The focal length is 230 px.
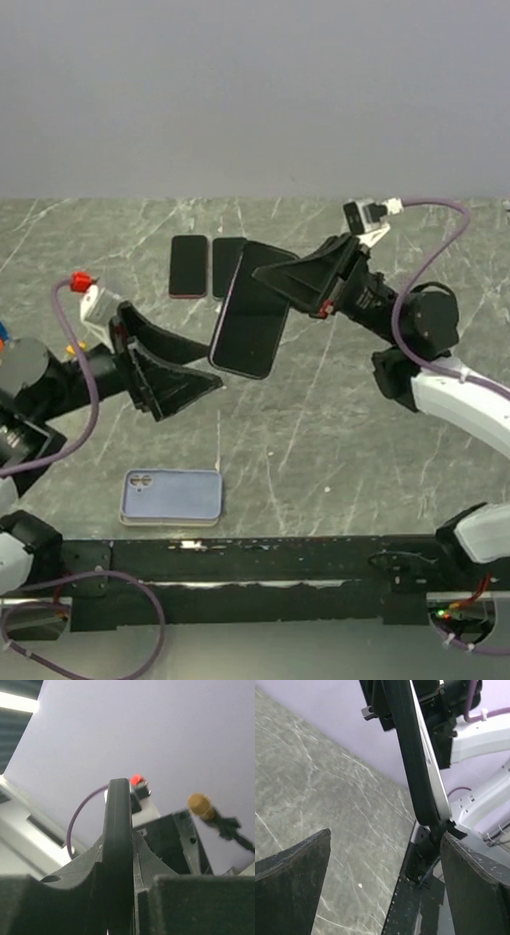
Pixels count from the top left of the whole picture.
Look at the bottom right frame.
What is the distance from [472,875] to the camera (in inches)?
3.42

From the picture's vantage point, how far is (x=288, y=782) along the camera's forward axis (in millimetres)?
556

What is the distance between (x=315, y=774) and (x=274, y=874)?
1.878 ft

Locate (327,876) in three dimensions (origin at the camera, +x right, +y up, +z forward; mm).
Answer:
(-105, -133, 444)

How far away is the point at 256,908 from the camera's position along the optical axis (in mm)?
72

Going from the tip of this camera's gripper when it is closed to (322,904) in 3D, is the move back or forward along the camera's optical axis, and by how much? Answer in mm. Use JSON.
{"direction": "forward", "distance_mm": 255}

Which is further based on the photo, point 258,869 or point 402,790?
point 402,790

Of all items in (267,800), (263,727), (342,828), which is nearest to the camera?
(267,800)

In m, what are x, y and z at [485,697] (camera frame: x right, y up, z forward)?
(0.297, 0.315, 0.641)

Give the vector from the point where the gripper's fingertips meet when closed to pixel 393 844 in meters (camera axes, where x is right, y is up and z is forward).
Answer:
(0.028, -0.076, 0.445)

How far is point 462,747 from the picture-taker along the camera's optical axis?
333 mm

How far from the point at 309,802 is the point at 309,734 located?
29.6 cm

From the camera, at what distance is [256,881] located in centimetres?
7.2

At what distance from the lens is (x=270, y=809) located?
482mm

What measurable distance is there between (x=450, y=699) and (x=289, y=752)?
48.3cm

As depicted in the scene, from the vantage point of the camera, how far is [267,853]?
1.370 ft

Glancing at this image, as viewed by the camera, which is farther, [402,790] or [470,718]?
[402,790]

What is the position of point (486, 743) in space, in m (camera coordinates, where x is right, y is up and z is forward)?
(0.159, 0.097, 0.340)

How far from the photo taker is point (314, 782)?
601 mm

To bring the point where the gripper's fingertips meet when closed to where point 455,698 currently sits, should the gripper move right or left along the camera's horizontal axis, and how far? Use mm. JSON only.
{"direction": "right", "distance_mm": 91}

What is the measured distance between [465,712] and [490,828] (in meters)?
0.62

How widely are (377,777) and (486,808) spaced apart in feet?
1.29

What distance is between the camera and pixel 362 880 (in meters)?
0.48

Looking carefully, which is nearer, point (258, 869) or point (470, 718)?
point (258, 869)

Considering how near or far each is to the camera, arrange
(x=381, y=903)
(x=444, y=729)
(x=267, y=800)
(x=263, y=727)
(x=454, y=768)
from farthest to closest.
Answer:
(x=454, y=768) → (x=263, y=727) → (x=267, y=800) → (x=381, y=903) → (x=444, y=729)

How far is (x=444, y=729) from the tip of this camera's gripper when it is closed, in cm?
22.0

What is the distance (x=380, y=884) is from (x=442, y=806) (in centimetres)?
40.2
